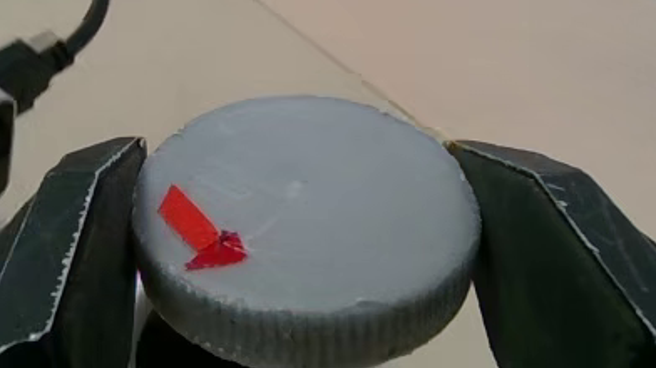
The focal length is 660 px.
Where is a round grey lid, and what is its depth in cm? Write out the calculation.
Location: (348, 208)
Endpoints: (136, 235), (477, 235)
Size in the image = 477 - 136 = 341 px
True size ≈ 4.4 cm
Depth = focal length * true size / size in the image = 660 * 4.4 / 341 = 8.5 cm
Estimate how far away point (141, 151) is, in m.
0.100
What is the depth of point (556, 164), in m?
0.081
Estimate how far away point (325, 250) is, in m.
0.081
